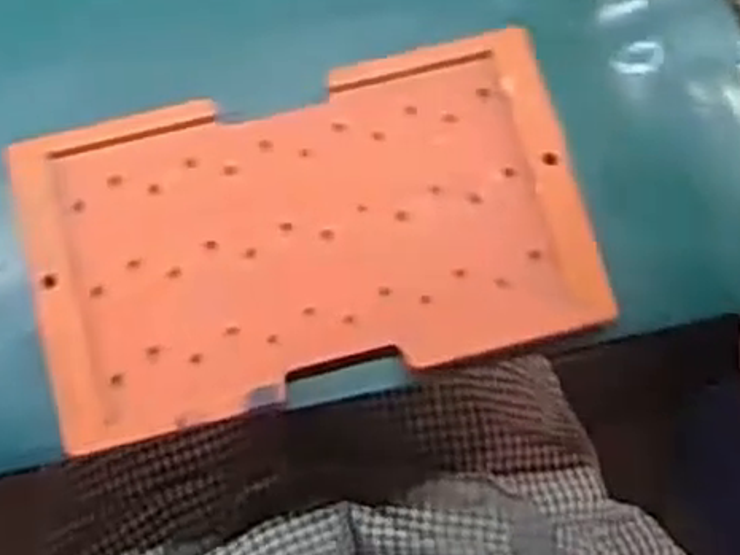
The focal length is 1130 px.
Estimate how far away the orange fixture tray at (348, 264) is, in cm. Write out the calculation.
Endpoints: (33, 310), (576, 173)
Physical size: about 24.6 cm
Apparent size = sqrt((576 - 33)^2 + (310 - 173)^2) = 560 px
Depth = focal length * physical size / apparent size = 1130 * 24.6 / 560 = 49.6 cm
